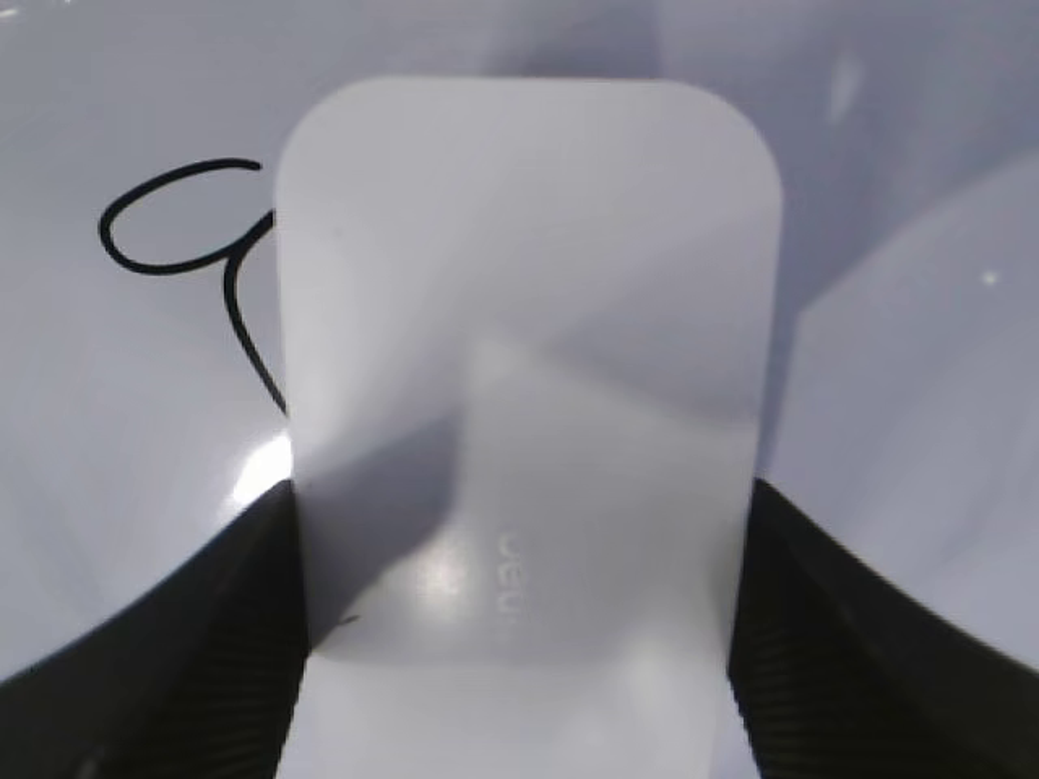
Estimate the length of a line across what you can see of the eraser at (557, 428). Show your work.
Physical size ≈ 6.0 cm
Opposite edges: (289, 428), (755, 428)
Apparent size = 755 - 289 = 466 px
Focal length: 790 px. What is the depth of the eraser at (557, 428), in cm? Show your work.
Depth = focal length · physical size / apparent size = 790 · 6.0 / 466 = 10.2 cm
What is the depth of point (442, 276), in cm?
9.7
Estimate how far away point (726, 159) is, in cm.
9.3
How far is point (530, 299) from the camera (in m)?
0.097
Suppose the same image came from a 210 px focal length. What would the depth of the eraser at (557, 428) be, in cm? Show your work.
Depth = focal length · physical size / apparent size = 210 · 6.0 / 466 = 2.7 cm
